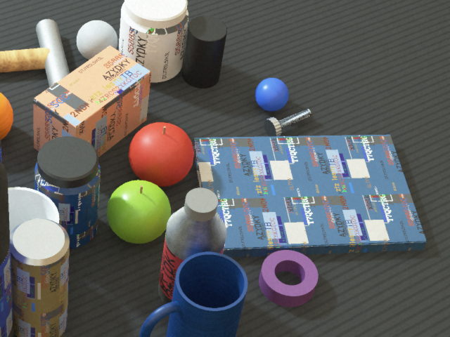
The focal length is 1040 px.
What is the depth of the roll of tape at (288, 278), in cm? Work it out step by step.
Physical size ≈ 5.8 cm
Endpoints: (261, 269), (315, 287)
Size in the image = √((315 − 261)² + (287 − 269)²) = 57 px
Depth = focal length × physical size ÷ size in the image = 1040 × 5.8 ÷ 57 = 105.8 cm
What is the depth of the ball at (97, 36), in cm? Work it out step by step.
Physical size ≈ 4.7 cm
Endpoints: (77, 45), (113, 30)
Size in the image = √((113 − 77)² + (45 − 30)²) = 39 px
Depth = focal length × physical size ÷ size in the image = 1040 × 4.7 ÷ 39 = 125.3 cm
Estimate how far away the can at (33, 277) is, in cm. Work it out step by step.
Physical size ≈ 4.9 cm
Endpoints: (12, 277), (67, 277)
Size in the image = 67 − 12 = 55 px
Depth = focal length × physical size ÷ size in the image = 1040 × 4.9 ÷ 55 = 92.7 cm
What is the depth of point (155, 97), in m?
1.243
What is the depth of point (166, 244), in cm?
98.8
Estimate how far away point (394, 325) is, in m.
1.063
